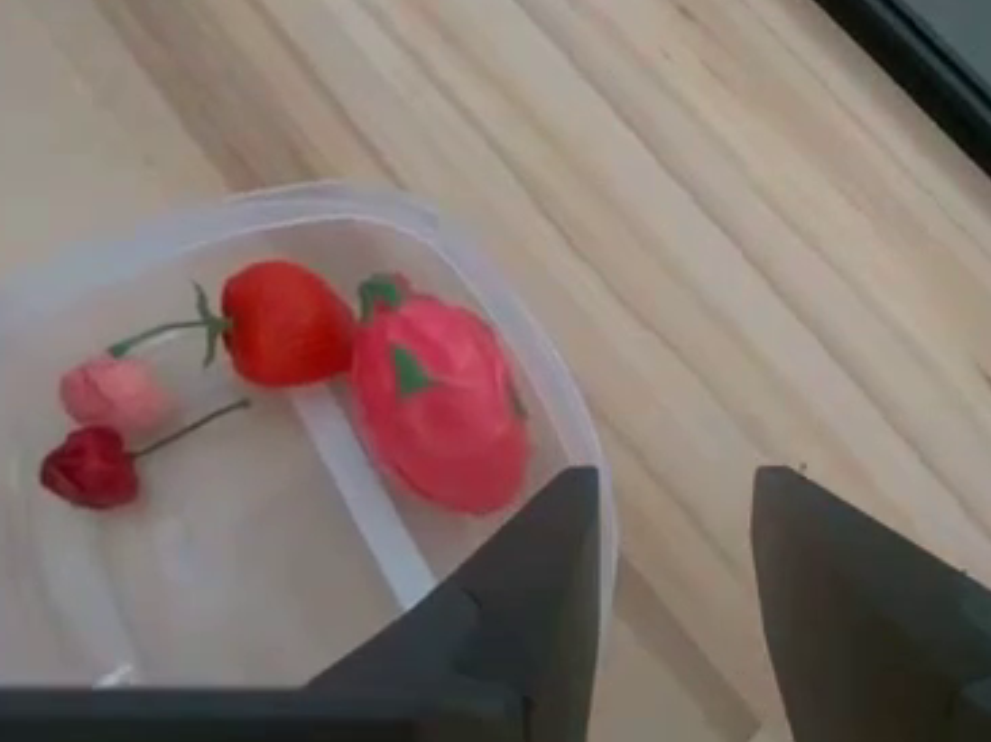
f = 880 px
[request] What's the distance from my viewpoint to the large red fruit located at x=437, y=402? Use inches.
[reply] ~9.6 in.
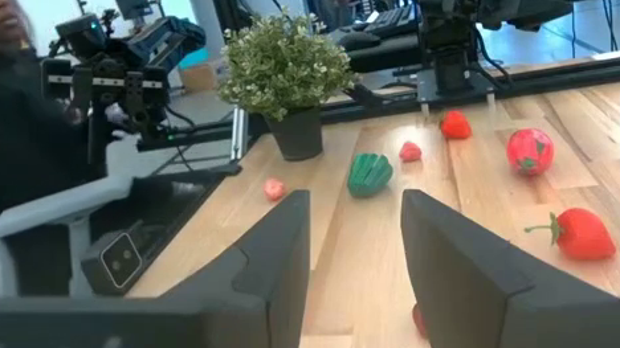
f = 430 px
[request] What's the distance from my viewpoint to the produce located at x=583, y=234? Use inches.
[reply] ~13.0 in.
